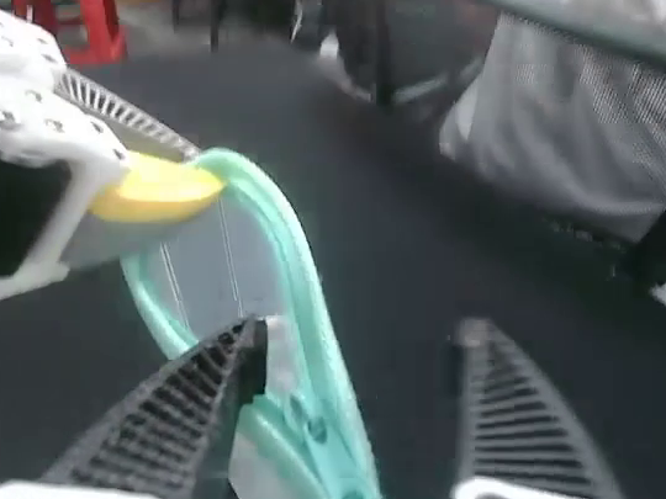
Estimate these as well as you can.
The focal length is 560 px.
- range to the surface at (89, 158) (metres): 0.14
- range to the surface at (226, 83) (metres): 0.57
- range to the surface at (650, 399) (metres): 0.39
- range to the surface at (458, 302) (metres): 0.42
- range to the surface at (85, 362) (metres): 0.34
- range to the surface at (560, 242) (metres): 0.48
